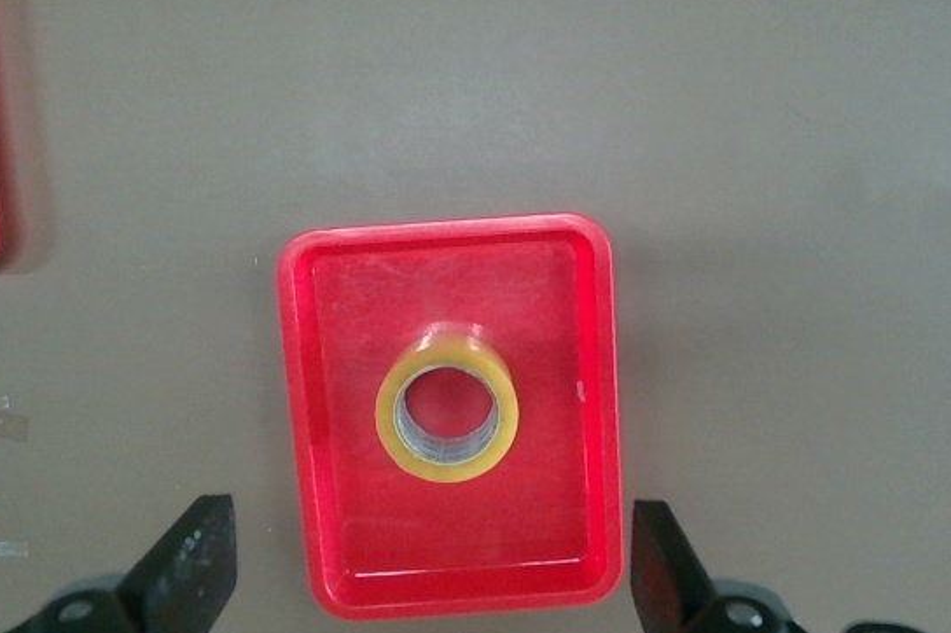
### What's the actual width across the red tray at (x=518, y=537)?
Around 26.3 cm.

### What's the actual width across the tape at (x=436, y=459)?
Around 11.0 cm.

